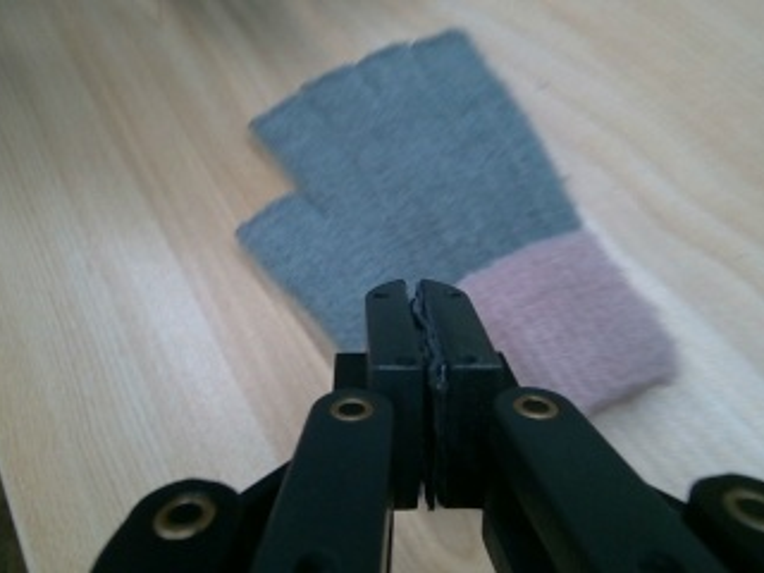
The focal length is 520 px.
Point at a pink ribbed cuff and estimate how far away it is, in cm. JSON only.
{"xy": [576, 330], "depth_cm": 14.9}
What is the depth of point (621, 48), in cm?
19.8
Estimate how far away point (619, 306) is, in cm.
15.1
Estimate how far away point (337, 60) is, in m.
0.212
